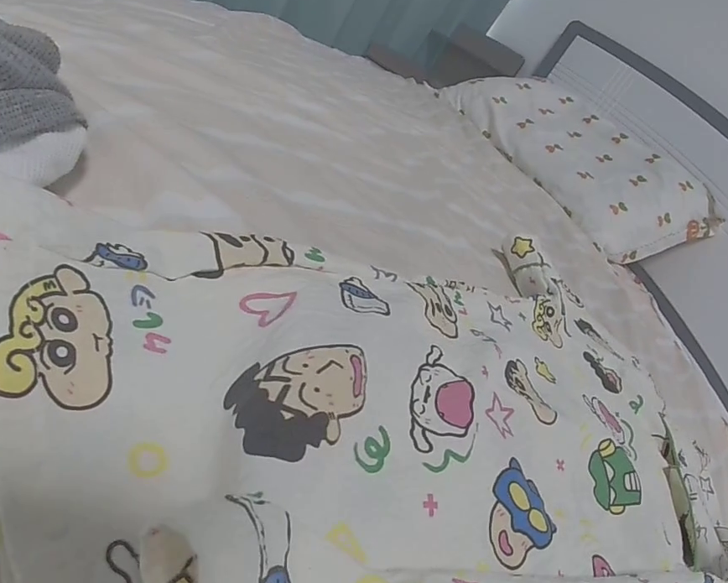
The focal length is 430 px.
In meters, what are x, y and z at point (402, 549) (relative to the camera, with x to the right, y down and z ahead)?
(0.017, 0.084, 0.133)

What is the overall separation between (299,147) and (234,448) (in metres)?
0.305

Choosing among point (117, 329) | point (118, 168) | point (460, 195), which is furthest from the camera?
point (460, 195)

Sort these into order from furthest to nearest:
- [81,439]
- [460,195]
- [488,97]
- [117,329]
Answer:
[488,97] > [460,195] > [117,329] > [81,439]

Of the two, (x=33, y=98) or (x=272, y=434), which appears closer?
(x=272, y=434)

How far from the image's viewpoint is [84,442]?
97 millimetres

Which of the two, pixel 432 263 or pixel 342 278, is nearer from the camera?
pixel 342 278

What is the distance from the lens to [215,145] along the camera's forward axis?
11.76 inches

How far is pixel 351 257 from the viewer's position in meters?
0.268

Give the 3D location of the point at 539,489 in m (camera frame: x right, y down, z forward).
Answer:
(0.094, 0.093, 0.207)

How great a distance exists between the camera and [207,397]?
0.134 m

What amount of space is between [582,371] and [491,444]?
0.199 meters

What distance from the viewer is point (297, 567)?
10.3 centimetres

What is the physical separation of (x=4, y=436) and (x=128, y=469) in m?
0.036

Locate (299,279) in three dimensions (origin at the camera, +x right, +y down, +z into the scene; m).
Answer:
(-0.027, -0.006, 0.194)

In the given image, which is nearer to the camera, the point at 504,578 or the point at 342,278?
the point at 504,578

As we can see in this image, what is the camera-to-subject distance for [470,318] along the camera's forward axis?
11.13 inches

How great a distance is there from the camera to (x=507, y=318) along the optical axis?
0.325 meters

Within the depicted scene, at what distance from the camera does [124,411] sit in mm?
112

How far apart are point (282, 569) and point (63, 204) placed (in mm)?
139

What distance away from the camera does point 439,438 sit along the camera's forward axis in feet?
0.579

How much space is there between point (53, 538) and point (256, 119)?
375 millimetres

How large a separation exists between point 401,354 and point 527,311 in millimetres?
201
